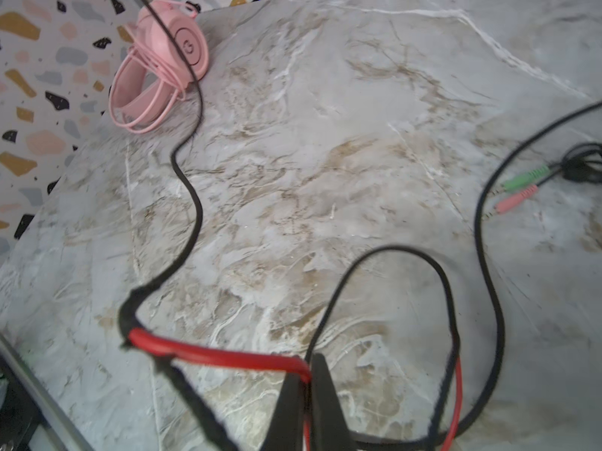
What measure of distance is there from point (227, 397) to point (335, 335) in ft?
0.388

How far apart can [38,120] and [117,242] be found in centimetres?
40.7

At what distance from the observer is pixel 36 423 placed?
320 mm

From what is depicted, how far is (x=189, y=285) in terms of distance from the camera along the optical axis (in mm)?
312

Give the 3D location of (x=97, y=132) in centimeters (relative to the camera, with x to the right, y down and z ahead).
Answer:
(-44.4, -19.1, 56.5)

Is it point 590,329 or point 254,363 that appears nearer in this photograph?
point 254,363

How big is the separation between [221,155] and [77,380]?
1.067ft

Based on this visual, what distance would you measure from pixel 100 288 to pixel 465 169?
18.96 inches

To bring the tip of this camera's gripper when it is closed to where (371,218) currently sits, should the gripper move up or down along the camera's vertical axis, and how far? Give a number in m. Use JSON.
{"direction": "up", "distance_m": 0.056}

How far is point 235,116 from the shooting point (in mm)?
404

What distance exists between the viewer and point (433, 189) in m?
0.244

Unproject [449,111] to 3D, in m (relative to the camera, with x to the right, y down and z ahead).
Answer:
(0.160, -0.116, 0.268)

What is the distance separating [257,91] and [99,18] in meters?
0.523

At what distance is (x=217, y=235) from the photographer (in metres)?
0.326

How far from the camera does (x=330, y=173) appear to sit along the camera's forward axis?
11.64 inches

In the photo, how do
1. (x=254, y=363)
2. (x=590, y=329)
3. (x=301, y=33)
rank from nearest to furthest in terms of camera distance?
(x=254, y=363)
(x=590, y=329)
(x=301, y=33)

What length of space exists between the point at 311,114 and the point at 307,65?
0.097 m

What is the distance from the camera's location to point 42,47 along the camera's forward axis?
1.786 ft

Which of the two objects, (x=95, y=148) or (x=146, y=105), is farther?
(x=95, y=148)

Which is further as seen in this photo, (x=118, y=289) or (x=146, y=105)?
(x=146, y=105)

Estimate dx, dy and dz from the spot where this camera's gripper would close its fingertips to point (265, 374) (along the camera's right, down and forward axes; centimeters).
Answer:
(-3.4, 8.1, 14.4)

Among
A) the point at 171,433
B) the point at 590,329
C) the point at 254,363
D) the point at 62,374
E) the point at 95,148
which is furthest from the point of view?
the point at 95,148

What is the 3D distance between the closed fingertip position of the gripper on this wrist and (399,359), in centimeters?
14.4

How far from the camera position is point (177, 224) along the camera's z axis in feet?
1.182

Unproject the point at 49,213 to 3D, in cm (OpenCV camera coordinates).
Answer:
(-49.2, -2.3, 51.1)

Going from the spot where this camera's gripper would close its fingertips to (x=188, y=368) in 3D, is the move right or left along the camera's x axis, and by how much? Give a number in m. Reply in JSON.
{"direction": "left", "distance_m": 0.120}

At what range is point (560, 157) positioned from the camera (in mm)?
213
